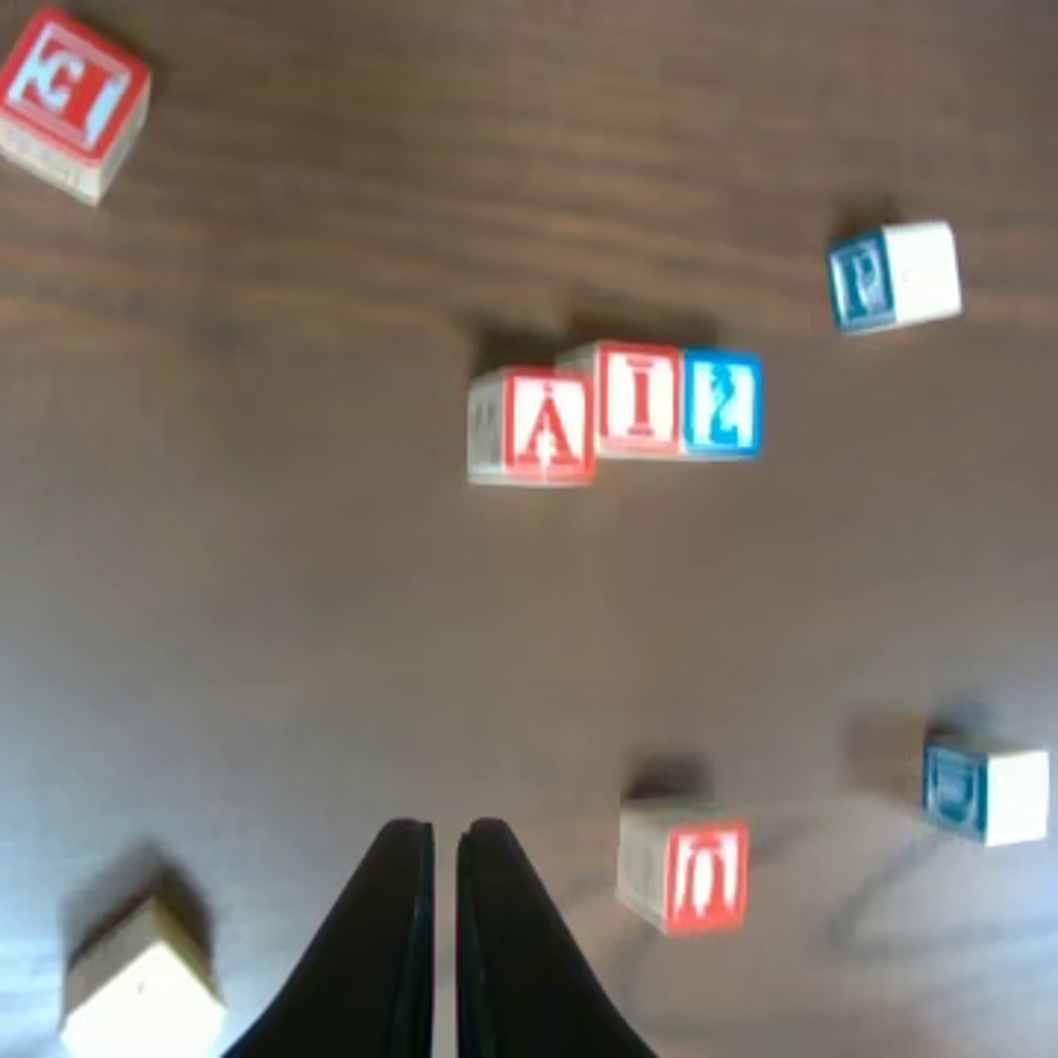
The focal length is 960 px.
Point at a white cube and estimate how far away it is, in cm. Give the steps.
Pixel: (891, 265)
Edges: (887, 227), (901, 323)
Size in pixels = sqrt((901 - 887)^2 + (323 - 227)^2) = 97 px
Real size: about 3.3 cm
Depth = focal length * real size / size in pixels = 960 * 3.3 / 97 = 32.7 cm
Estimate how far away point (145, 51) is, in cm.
27.2
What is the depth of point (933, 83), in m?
0.371
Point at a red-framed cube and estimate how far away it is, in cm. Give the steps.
Pixel: (533, 401)
Edges: (468, 427), (589, 427)
Size in pixels = 589 - 468 = 121 px
Real size: about 3.7 cm
Depth = focal length * real size / size in pixels = 960 * 3.7 / 121 = 29.4 cm
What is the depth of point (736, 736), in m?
0.341
